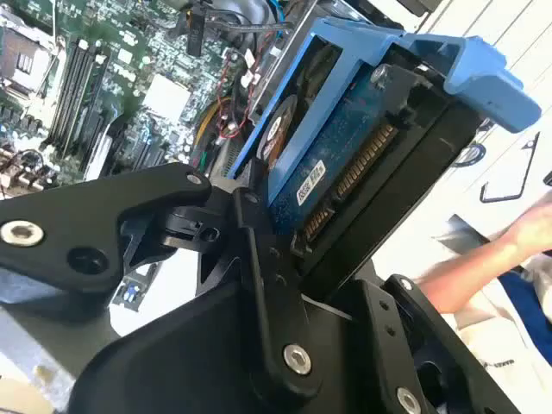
[INFO] the disk seen at (345, 163)/pixel (480, 65) closer to camera: pixel (480, 65)
[INFO] farther item, pixel (530, 304) vs pixel (152, 269): pixel (530, 304)
[INFO] 3D dist the disk seen at (345, 163) to pixel (480, 65): 4 centimetres
[INFO] greater camera distance (pixel (270, 401), pixel (160, 78)): pixel (160, 78)
[INFO] depth reading for pixel (137, 17): 37 centimetres
[INFO] pixel (448, 206) depth value: 52 centimetres
